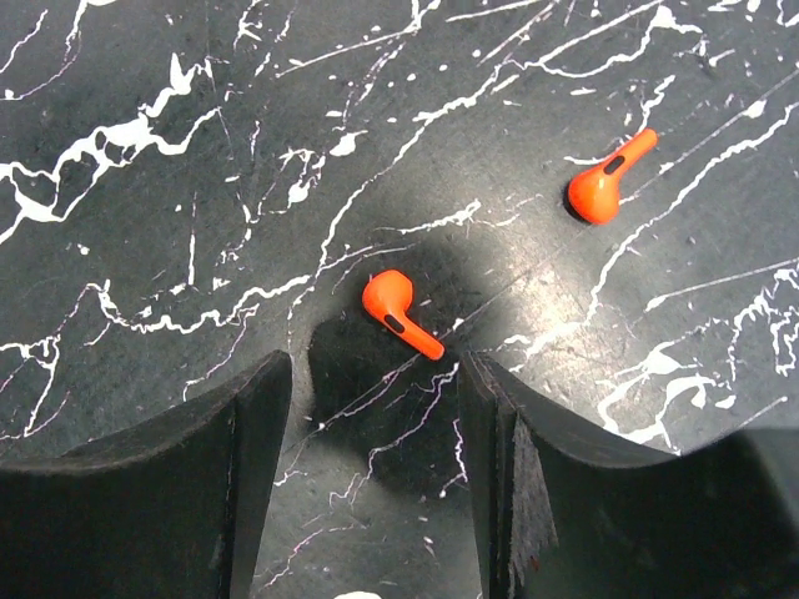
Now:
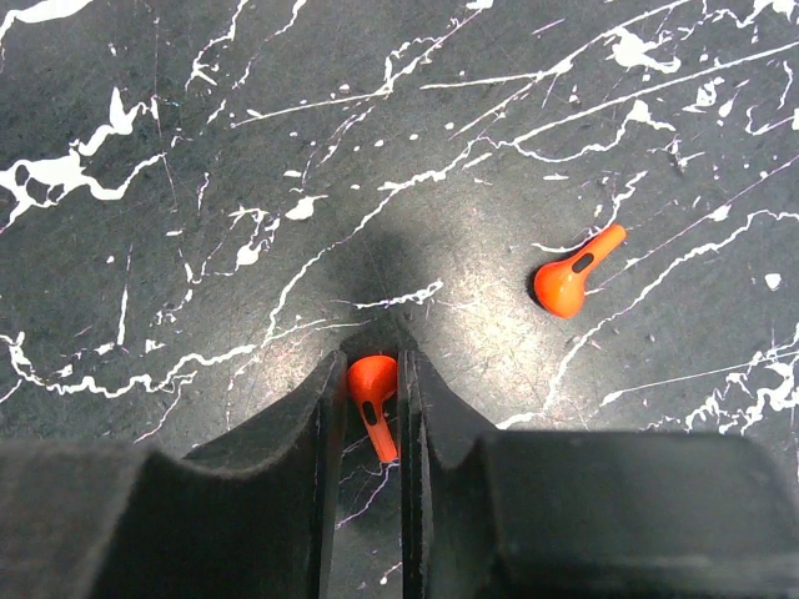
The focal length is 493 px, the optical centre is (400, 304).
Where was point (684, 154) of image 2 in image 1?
[713, 54]
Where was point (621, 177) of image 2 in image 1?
[648, 84]
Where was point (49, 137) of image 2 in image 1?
[121, 104]
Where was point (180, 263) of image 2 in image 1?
[238, 206]
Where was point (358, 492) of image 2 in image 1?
[414, 409]
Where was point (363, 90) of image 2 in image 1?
[394, 29]
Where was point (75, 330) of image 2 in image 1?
[152, 274]
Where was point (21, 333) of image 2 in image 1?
[107, 281]
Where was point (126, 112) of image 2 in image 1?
[184, 74]
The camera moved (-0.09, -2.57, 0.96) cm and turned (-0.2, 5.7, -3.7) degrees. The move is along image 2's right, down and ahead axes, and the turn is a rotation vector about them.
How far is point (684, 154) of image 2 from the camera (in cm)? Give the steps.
Same point in image 1: (713, 54)
Lens distortion: small
With the camera's turn undone = (713, 54) rotated by (0.2, -5.7, 3.7) degrees = (663, 84)
Parallax in y = 84 − 154 = -70 px
Pixels from centre = 84 − 304 = -220 px
Depth = (focal length × move down − pixels from centre × move ahead) ÷ parallax = (493 × (-2.57) − (-220) × 0.96) ÷ (-70) = (-1267.01 − (-211.2)) ÷ (-70) = -1055.81 ÷ (-70) = 15.1 cm
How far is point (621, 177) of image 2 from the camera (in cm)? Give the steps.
Same point in image 1: (648, 84)
Lens distortion: small
With the camera's turn undone = (648, 84) rotated by (0.2, -5.7, 3.7) degrees = (602, 106)
Parallax in y = 106 − 177 = -71 px
Pixels from centre = 106 − 304 = -198 px
Depth = (focal length × move down − pixels from centre × move ahead) ÷ parallax = (493 × (-2.57) − (-198) × 0.96) ÷ (-71) = (-1267.01 − (-190.08)) ÷ (-71) = -1076.93 ÷ (-71) = 15.2 cm
